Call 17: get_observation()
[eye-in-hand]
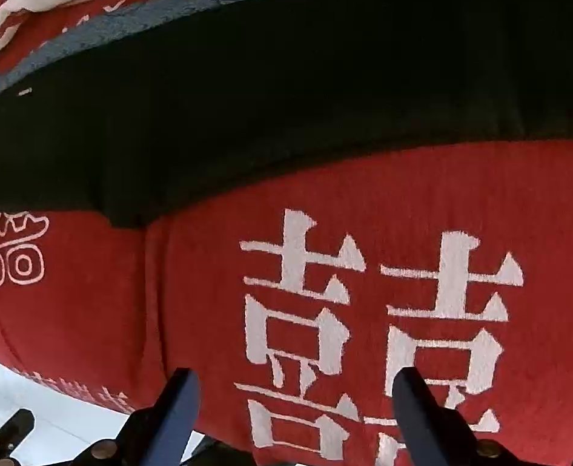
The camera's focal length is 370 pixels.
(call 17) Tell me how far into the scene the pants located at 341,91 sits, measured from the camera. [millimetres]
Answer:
238
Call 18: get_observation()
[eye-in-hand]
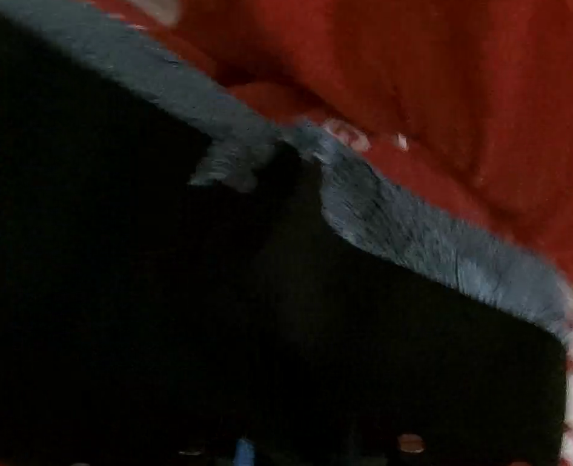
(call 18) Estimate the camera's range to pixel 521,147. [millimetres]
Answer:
196
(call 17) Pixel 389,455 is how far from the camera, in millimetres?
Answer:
255
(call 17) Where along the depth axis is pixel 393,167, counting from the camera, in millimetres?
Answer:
239
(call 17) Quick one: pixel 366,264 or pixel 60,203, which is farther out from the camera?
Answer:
pixel 60,203
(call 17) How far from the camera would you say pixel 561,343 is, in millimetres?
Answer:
202
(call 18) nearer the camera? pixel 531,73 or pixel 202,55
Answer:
pixel 531,73
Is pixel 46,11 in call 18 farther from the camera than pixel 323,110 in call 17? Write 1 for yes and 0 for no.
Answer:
0
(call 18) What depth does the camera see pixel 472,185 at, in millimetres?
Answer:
249
